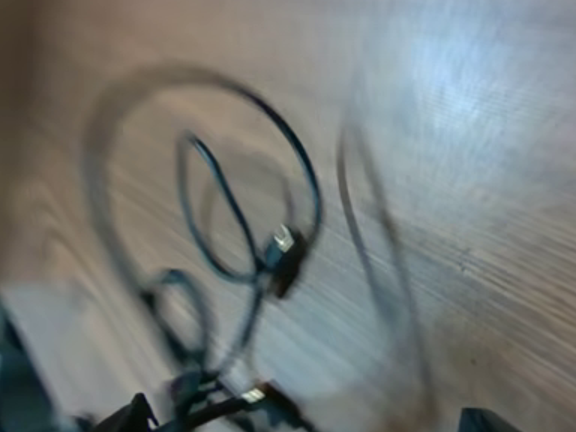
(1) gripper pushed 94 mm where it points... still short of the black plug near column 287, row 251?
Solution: yes
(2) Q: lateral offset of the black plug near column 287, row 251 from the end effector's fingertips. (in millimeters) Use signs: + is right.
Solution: -16
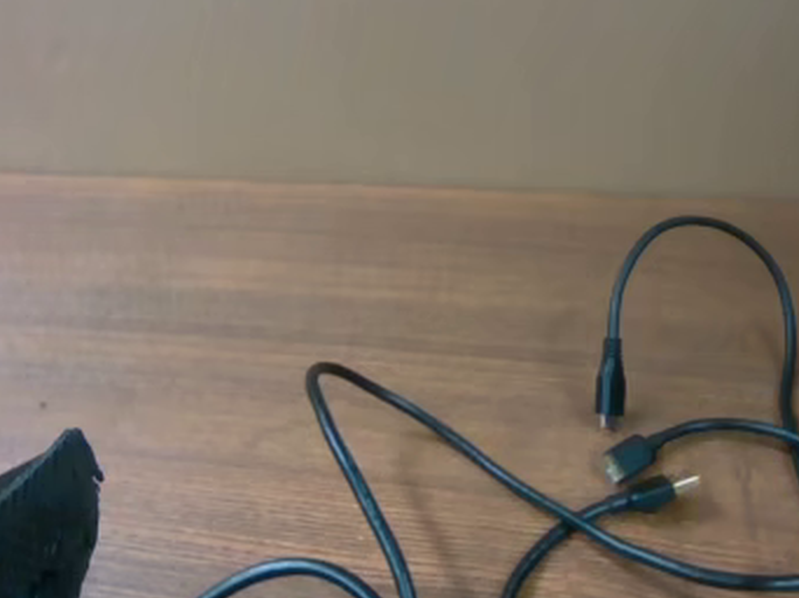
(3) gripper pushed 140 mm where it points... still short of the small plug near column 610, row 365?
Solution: yes
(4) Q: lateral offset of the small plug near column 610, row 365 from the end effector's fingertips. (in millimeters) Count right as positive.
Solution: 70
